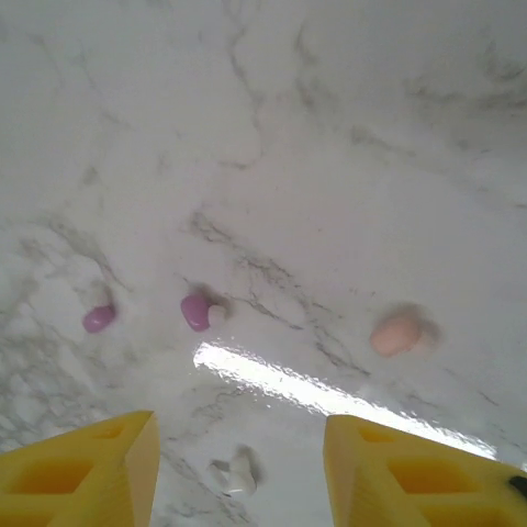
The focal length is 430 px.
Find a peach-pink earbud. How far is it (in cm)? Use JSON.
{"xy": [395, 335], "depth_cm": 19.0}
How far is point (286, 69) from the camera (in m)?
0.208
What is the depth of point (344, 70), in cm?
19.6
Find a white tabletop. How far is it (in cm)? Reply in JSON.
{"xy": [349, 132], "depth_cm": 19.8}
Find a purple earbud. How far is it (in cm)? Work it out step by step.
Location: (98, 318)
Endpoints: (84, 328), (114, 308)
Span in the image = √((114 − 84)² + (328 − 308)²) = 36 px
Physical span ≈ 2.3 cm
Depth = focal length × physical span / span in the image = 430 × 2.3 / 36 = 27.5 cm
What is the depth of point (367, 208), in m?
0.199
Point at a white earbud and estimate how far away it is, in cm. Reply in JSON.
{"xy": [237, 473], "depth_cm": 25.4}
